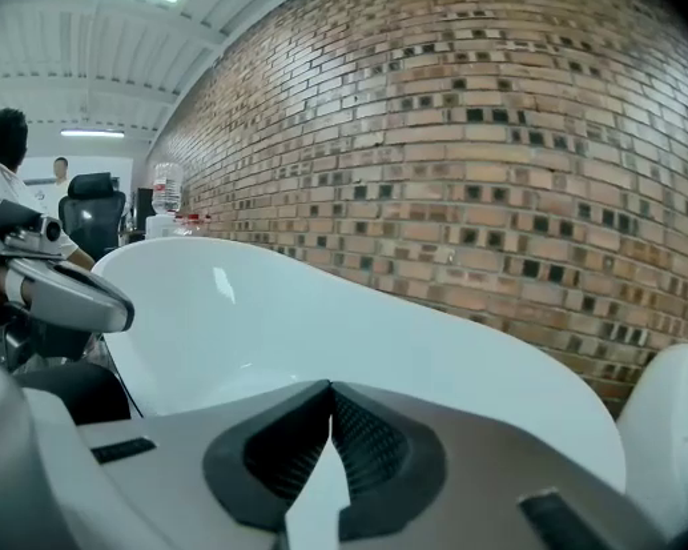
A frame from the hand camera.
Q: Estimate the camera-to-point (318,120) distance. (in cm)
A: about 70.0 cm
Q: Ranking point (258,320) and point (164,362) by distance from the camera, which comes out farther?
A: point (258,320)
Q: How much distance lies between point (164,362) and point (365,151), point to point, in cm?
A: about 99.0 cm
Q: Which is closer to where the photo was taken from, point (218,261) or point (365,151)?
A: point (365,151)
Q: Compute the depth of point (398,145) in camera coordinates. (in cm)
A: about 56.9 cm
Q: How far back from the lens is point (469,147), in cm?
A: about 46.7 cm
